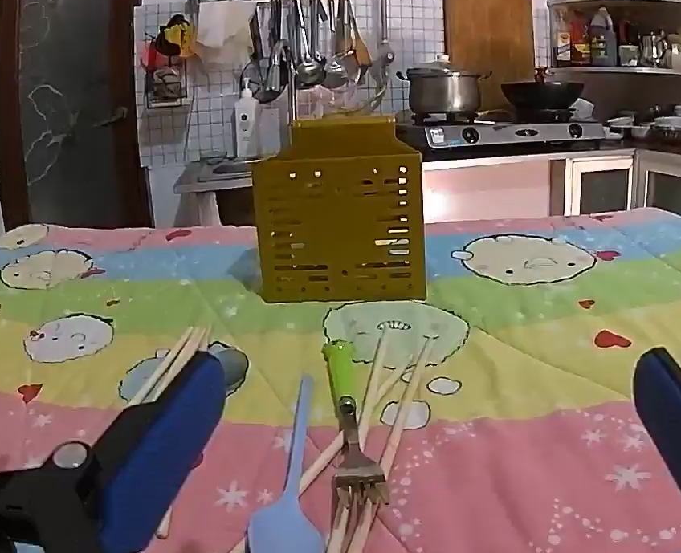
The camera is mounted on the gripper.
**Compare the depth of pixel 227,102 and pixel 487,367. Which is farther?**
Pixel 227,102

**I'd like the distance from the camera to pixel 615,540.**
About 0.16 m

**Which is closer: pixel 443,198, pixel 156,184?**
Pixel 443,198

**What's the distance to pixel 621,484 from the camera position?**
About 0.19 m

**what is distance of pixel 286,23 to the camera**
About 1.60 m

